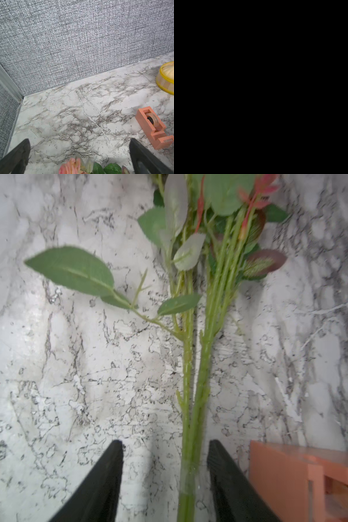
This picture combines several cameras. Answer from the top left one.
> How much lateral travel brings the tool tip in line with the salmon-orange tape dispenser near (153, 127) in centimetres?
Right: 23.1cm.
> Would a 7cm advance of the TCP along its approach vector fall short of the salmon-orange tape dispenser near (153, 127)? Return a boolean.
True
